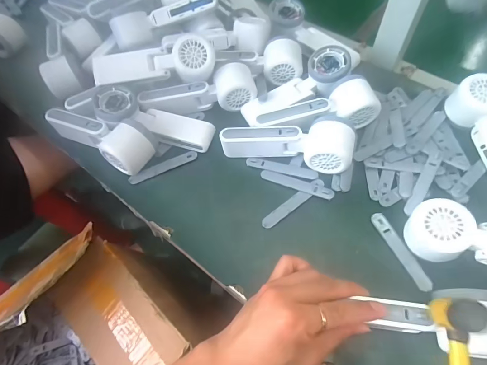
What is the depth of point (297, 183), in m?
0.390
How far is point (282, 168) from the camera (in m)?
0.409
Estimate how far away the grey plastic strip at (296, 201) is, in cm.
38.4
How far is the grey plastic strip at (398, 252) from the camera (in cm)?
35.0
